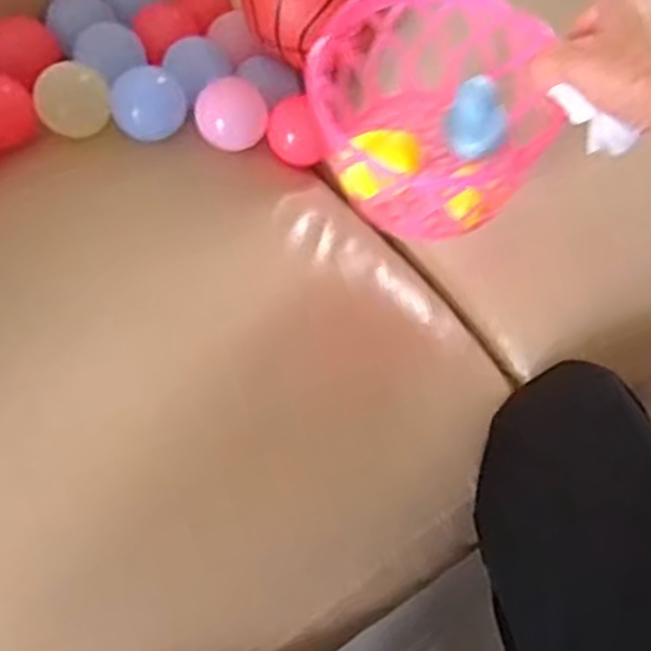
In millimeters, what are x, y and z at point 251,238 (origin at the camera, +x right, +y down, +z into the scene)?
(-54, -65, 653)

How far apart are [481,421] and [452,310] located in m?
0.08

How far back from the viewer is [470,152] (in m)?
0.56

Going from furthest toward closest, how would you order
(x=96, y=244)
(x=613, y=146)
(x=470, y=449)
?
(x=96, y=244)
(x=470, y=449)
(x=613, y=146)

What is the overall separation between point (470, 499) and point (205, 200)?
0.30 metres

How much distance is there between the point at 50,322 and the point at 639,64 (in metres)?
0.43

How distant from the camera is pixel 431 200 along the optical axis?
53.2 cm

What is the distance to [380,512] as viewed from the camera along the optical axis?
1.896 feet

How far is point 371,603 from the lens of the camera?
564 mm

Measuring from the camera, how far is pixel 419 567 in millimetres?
569

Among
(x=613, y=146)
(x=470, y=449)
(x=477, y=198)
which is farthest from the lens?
(x=470, y=449)

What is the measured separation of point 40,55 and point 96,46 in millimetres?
54

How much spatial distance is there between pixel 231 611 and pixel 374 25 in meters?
0.39

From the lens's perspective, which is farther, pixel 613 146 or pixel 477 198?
pixel 477 198

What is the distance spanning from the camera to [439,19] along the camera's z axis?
1.829ft

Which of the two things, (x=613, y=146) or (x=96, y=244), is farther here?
(x=96, y=244)

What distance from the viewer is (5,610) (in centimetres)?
54.7

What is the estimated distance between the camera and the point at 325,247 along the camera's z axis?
64.5 cm

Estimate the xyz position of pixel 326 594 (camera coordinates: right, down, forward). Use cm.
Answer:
(0.2, 17.7, 55.9)

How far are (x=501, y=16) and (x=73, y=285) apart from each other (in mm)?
353

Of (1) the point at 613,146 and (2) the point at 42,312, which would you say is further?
(2) the point at 42,312

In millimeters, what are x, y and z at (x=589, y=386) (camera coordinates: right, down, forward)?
(175, 40, 548)

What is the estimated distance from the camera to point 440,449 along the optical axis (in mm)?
587
